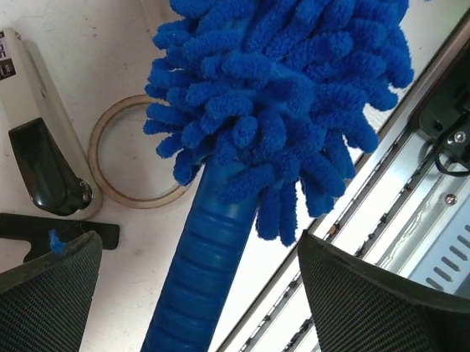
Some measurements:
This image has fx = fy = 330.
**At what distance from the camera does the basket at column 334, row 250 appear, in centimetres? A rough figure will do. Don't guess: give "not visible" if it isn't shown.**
not visible

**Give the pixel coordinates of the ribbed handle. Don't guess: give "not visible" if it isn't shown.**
column 198, row 276

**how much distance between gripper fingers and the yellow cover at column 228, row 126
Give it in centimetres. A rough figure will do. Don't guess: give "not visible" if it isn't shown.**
not visible

